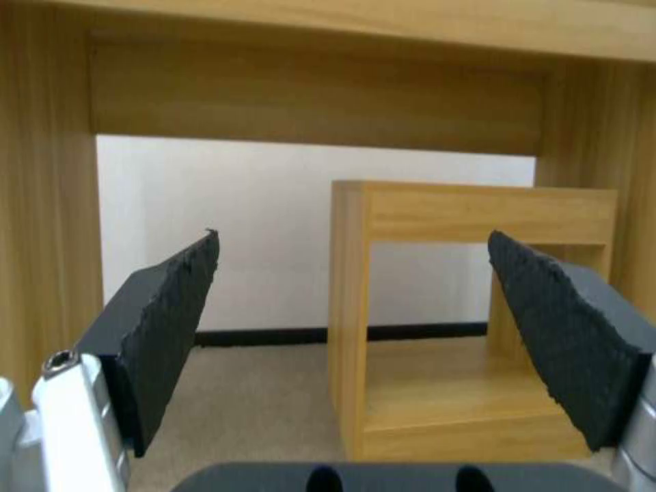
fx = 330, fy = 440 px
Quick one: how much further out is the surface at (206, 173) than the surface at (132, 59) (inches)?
11.2 inches

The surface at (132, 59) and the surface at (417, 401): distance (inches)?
34.3 inches

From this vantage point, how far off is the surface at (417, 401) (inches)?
26.4 inches

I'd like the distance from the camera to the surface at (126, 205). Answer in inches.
41.3 inches

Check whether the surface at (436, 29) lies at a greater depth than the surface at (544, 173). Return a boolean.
false

